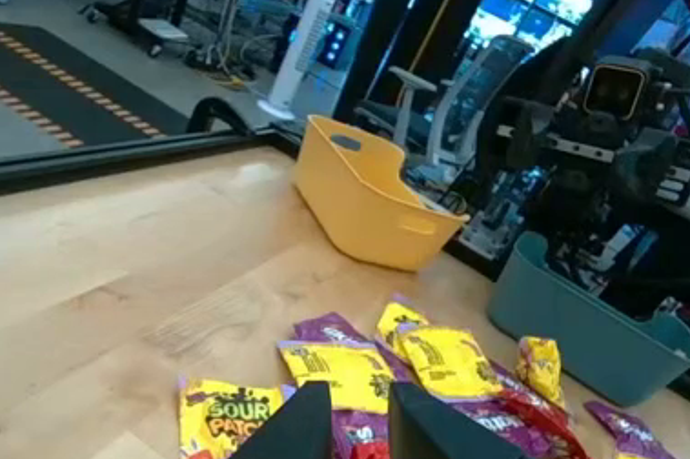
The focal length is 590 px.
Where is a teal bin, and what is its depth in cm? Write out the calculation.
Position in the image: (623, 359)
Endpoints: (502, 274), (675, 378)
Size in pixels = sqrt((675 - 502)^2 + (378 - 274)^2) = 202 px
Physical size ≈ 18.3 cm
Distance = focal length * physical size / size in pixels = 590 * 18.3 / 202 = 53.5 cm
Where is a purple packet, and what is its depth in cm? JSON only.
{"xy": [636, 441], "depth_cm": 51.9}
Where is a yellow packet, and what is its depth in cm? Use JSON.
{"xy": [345, 365], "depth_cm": 40.6}
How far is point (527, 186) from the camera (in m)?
0.755
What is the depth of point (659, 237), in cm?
104.4
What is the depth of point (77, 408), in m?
0.300
